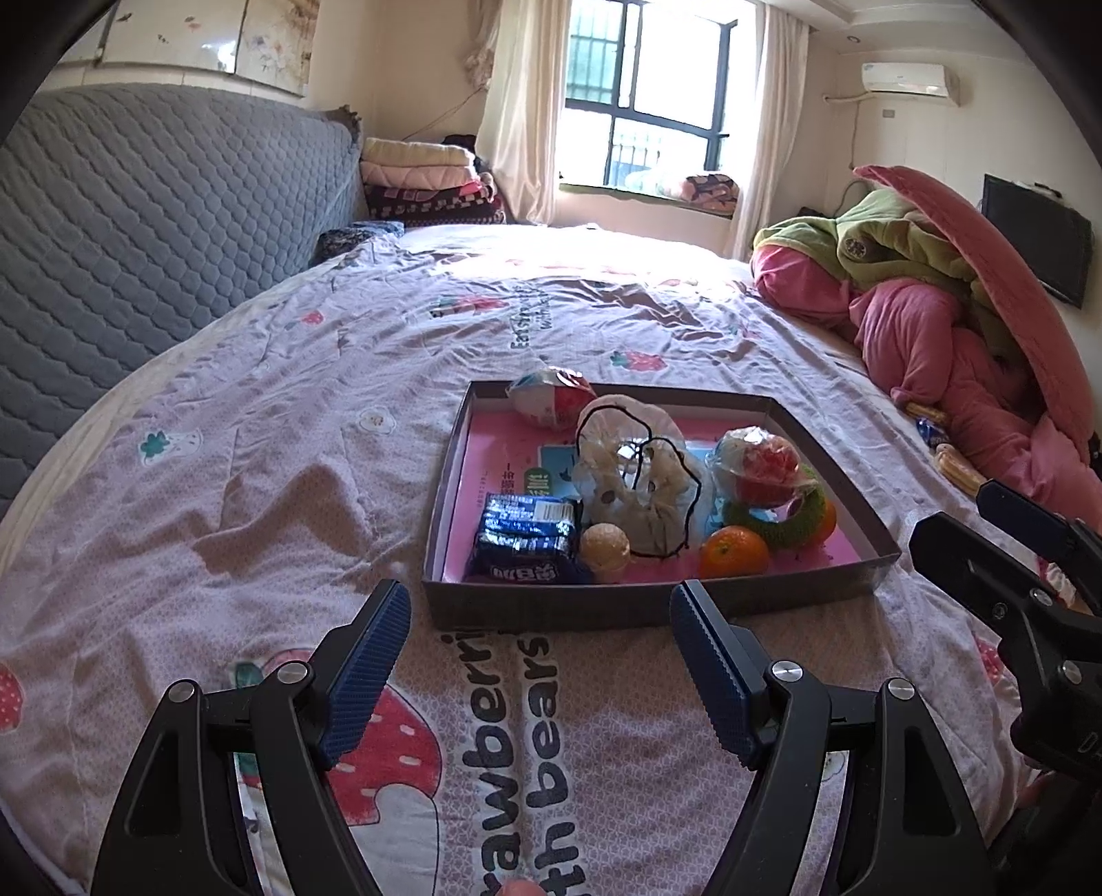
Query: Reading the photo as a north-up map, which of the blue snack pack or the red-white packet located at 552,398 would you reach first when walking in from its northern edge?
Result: the red-white packet
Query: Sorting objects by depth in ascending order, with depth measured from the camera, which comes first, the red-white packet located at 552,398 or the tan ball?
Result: the tan ball
